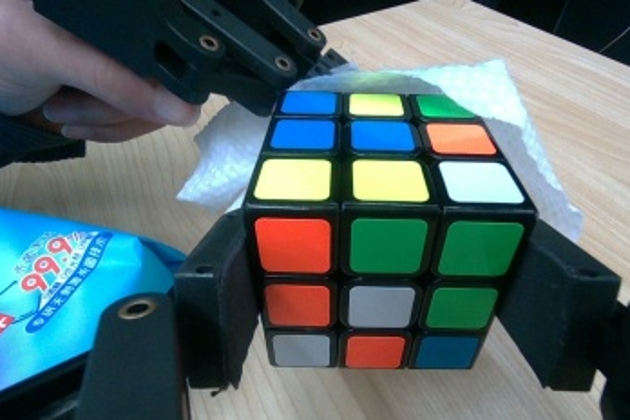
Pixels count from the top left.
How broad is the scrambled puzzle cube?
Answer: Approximately 5.5 cm.
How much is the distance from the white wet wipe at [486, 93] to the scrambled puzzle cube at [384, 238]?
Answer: roughly 4.8 cm
